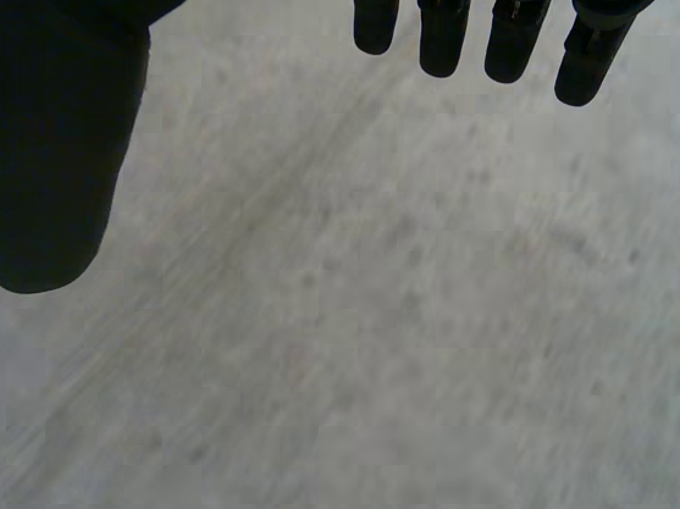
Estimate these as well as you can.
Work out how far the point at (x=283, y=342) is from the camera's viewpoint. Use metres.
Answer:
Estimated at 0.471 metres.
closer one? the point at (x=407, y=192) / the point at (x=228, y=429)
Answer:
That's the point at (x=228, y=429).
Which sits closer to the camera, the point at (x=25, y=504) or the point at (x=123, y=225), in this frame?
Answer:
The closer one is the point at (x=25, y=504).
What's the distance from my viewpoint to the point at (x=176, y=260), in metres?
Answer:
0.497 metres from the camera.
